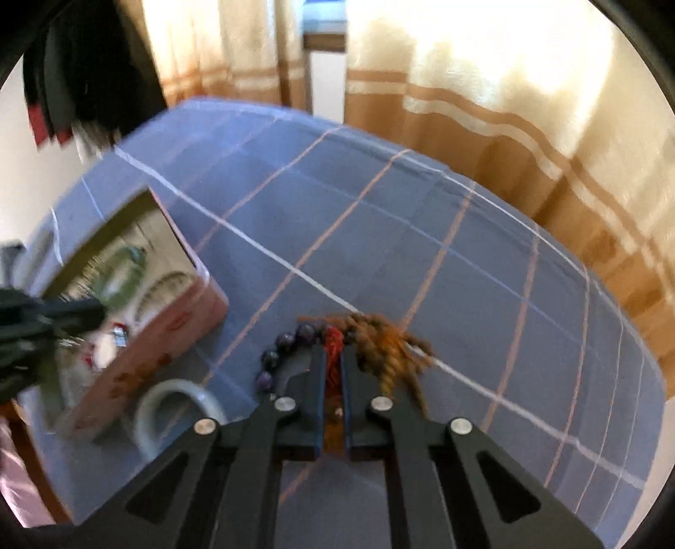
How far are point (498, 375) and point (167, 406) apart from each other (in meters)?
0.24

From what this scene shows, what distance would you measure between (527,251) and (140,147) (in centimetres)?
58.3

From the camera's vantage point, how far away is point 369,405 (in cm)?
7.5

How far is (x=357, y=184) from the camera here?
23.5 cm

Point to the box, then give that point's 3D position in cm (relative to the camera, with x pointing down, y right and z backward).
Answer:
[169, 351], at (4.3, -11.0, -14.9)

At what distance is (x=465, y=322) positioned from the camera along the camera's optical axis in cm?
17.2

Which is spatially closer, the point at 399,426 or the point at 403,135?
the point at 399,426

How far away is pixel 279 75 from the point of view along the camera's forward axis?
1.736 ft

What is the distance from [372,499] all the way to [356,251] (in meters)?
0.18

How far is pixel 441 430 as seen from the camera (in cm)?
6.4

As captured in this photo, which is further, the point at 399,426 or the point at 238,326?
the point at 238,326

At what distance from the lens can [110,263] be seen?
189 mm

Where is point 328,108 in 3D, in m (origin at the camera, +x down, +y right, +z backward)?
(-0.576, -0.006, -0.687)

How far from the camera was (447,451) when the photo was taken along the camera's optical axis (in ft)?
0.18

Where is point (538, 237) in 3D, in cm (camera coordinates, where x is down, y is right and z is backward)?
(-5.5, 22.6, -20.9)

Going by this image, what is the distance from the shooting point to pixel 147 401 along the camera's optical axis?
0.14m

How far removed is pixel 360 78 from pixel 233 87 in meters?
0.41

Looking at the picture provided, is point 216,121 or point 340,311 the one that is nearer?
point 340,311
